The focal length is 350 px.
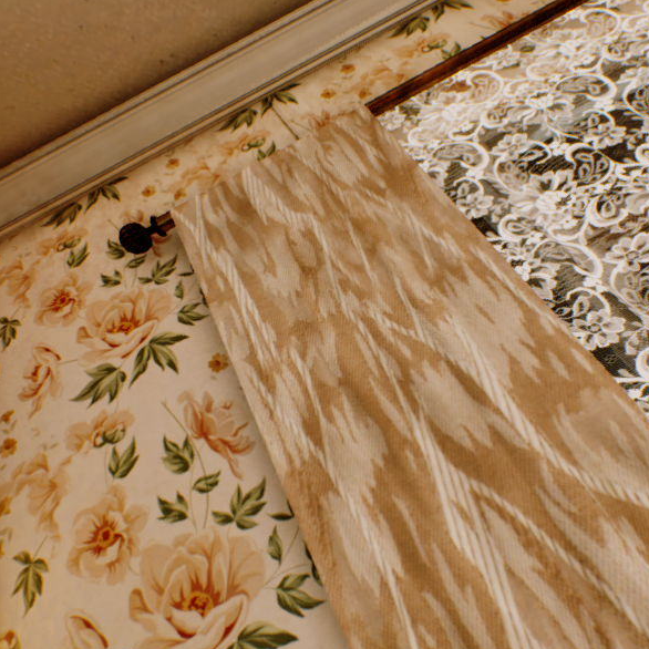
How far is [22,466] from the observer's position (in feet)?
3.38

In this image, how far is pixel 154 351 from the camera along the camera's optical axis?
1.10 metres

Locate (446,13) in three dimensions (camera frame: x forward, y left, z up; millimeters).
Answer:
(1472, -502, 1280)

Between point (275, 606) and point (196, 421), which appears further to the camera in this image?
point (196, 421)

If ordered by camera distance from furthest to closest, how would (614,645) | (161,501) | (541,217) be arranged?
(541,217)
(161,501)
(614,645)

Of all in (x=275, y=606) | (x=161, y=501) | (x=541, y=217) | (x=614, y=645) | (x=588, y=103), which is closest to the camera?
(x=614, y=645)

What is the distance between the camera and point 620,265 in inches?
39.7

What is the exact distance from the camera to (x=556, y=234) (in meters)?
1.08

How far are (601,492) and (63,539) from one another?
127 centimetres

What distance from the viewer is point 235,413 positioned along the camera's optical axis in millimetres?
978

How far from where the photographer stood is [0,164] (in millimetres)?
1412

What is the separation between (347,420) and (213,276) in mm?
567

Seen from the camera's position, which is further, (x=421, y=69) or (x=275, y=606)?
(x=421, y=69)

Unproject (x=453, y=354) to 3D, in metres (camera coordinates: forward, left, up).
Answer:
(0.83, -0.30, -0.07)

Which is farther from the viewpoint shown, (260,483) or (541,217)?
(541,217)

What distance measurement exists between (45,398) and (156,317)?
1.39ft

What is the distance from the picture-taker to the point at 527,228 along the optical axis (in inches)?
44.7

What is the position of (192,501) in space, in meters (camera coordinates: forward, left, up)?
(0.91, 0.34, -0.46)

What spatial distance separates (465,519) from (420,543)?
101mm

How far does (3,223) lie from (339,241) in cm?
141

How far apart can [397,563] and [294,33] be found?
6.10 ft

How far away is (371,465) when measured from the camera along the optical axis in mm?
778

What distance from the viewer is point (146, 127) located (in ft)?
4.74
